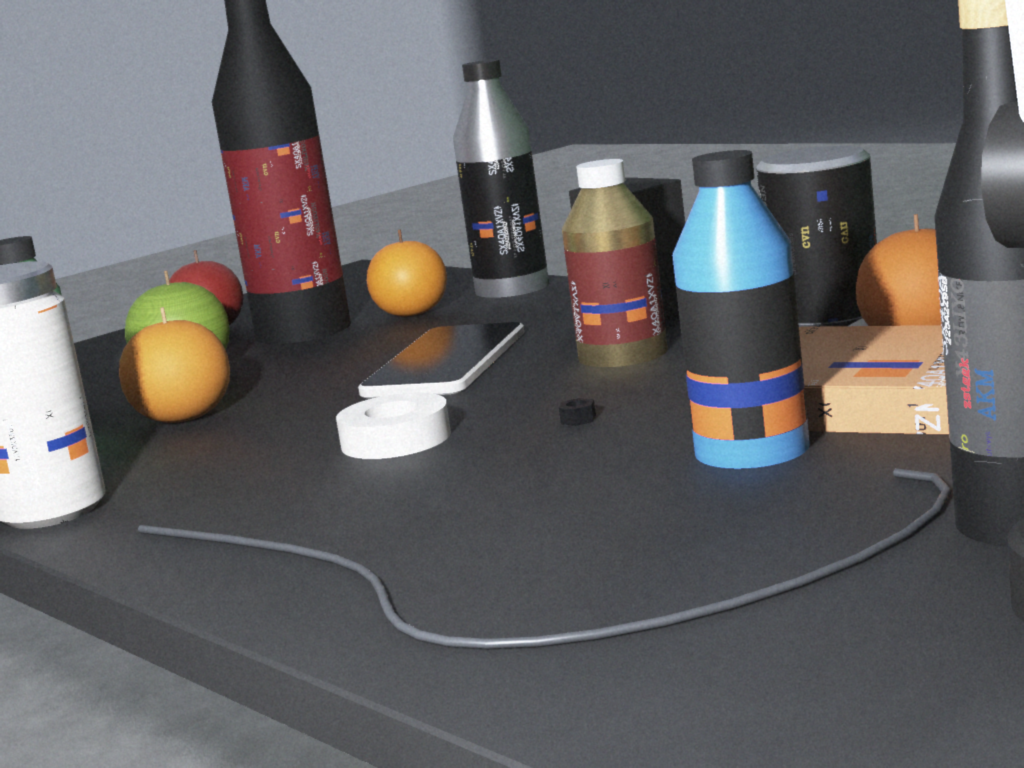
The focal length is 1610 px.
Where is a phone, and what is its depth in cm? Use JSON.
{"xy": [443, 360], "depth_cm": 108.4}
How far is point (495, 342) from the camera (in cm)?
111.2
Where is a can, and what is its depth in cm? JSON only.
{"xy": [823, 225], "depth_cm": 103.7}
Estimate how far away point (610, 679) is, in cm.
60.9
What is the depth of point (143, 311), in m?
1.139
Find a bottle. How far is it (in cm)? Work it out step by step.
Pixel: (613, 271)
Opposite edges: (599, 160), (624, 365)
Span in the image = sqrt((624 - 599)^2 + (365 - 160)^2) = 207 px
True span ≈ 13.2 cm
Distance = focal length * true span / span in the image = 1610 * 13.2 / 207 = 102.7 cm
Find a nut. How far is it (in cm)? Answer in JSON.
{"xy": [577, 411], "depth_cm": 92.5}
